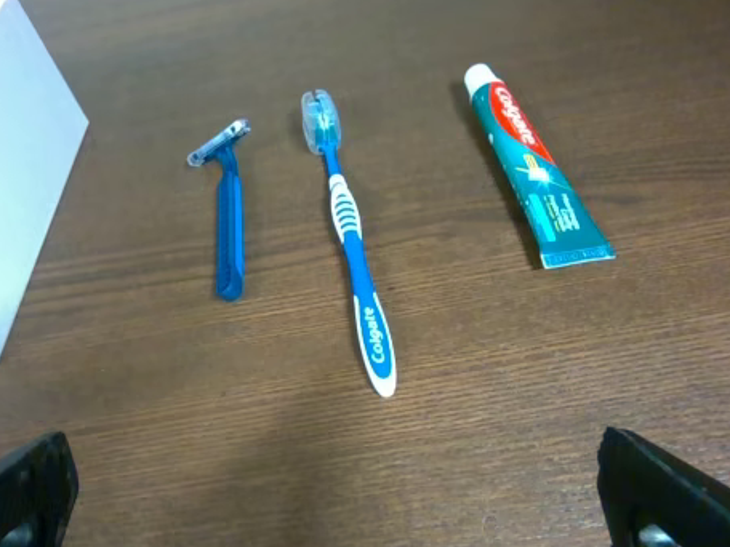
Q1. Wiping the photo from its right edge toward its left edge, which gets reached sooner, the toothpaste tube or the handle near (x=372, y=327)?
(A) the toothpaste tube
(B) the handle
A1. A

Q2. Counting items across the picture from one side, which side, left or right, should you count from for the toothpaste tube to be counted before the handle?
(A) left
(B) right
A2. B

